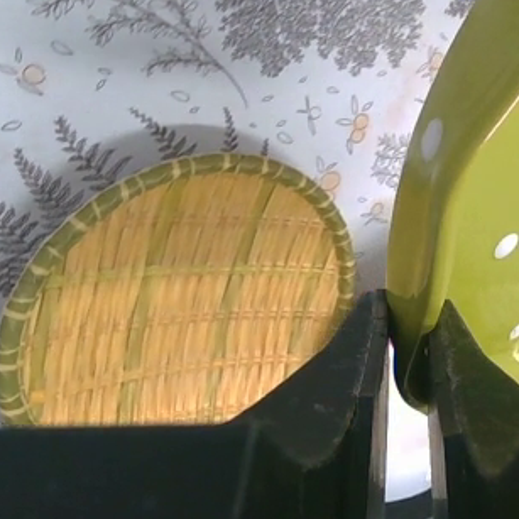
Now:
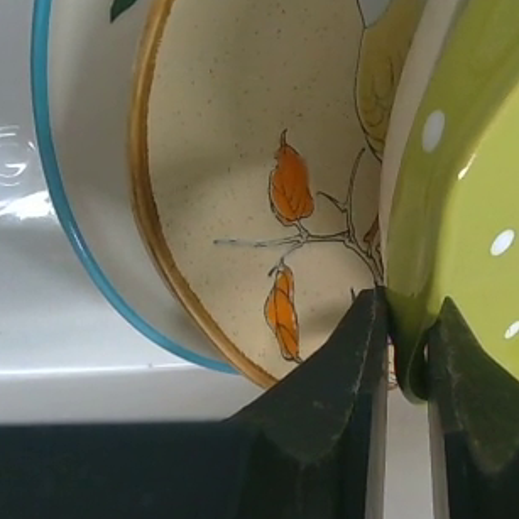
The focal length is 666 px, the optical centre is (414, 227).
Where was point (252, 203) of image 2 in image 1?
out of view
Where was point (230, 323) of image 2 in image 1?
out of view
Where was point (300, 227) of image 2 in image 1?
out of view
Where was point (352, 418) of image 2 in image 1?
on the gripper
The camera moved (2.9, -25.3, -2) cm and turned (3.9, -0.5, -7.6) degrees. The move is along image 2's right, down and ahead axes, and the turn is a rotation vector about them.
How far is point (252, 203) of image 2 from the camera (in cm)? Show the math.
Same point in image 1: out of view, so can't triangulate
Depth ≈ 17.4 cm
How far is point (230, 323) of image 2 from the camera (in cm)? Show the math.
Same point in image 1: out of view, so can't triangulate
Depth ≈ 17.4 cm
